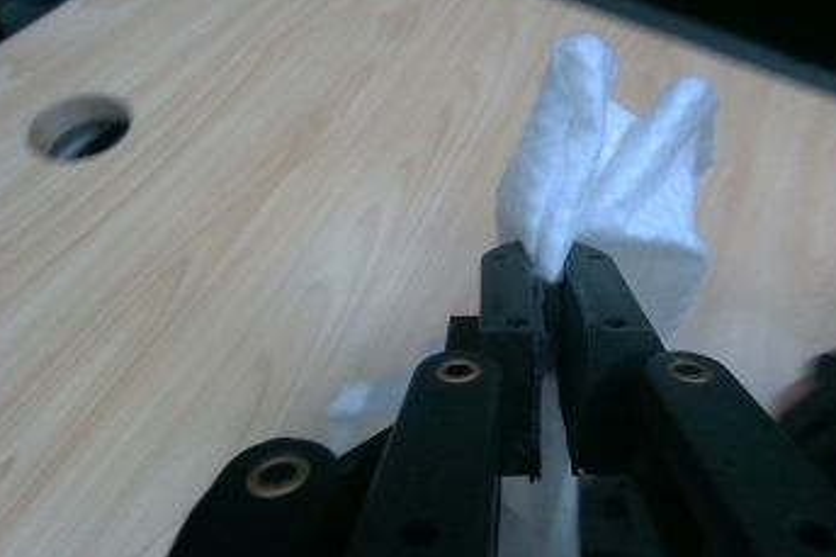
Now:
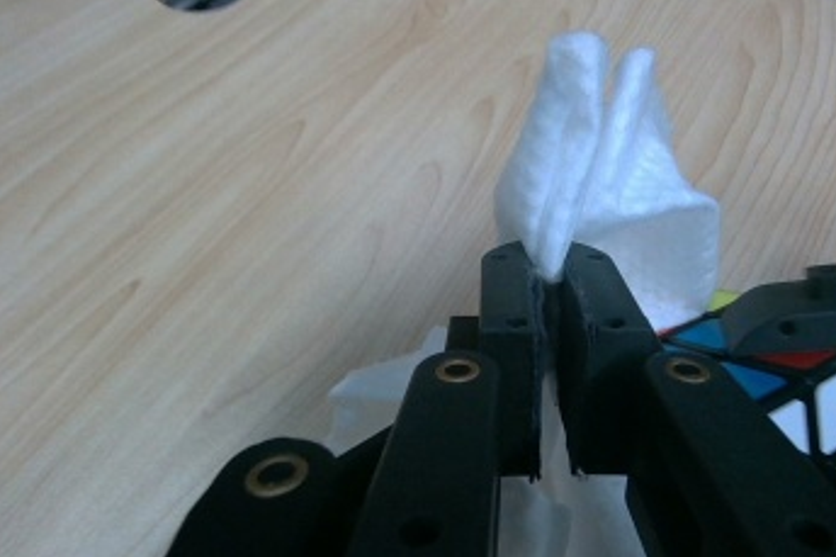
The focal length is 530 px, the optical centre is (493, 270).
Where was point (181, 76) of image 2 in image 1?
[60, 230]
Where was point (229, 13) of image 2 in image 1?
[110, 157]
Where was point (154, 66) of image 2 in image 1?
[32, 224]
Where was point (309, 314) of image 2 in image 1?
[199, 467]
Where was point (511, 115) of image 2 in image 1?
[398, 222]
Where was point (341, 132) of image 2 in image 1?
[227, 265]
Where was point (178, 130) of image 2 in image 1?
[58, 288]
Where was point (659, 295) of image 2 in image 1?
hidden
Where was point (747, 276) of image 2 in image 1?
hidden
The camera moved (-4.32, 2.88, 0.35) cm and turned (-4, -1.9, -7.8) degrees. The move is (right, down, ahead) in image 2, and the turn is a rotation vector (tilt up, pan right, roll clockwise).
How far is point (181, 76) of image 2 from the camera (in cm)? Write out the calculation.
Same point in image 1: (60, 230)
Lens distortion: small
With the camera's turn undone = (60, 230) rotated by (4, 1.9, 7.8) degrees = (95, 138)
Disparity in x = 95 - 181 = -86 px
Pixels from centre = 95 - 493 = -398 px
Depth = (focal length * move right - pixels from centre * move ahead) / disparity = (530 * (-4.32) - (-398) * 0.35) / (-86) = (-2289.6 - (-139.3)) / (-86) = -2150.3 / (-86) = 25.0 cm
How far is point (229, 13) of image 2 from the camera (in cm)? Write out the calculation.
Same point in image 1: (110, 157)
Lens distortion: small
With the camera's turn undone = (110, 157) rotated by (4, 1.9, 7.8) degrees = (150, 71)
Disparity in x = 150 - 229 = -79 px
Pixels from centre = 150 - 493 = -343 px
Depth = (focal length * move right - pixels from centre * move ahead) / disparity = (530 * (-4.32) - (-343) * 0.35) / (-79) = (-2289.6 - (-120.05)) / (-79) = -2169.55 / (-79) = 27.5 cm
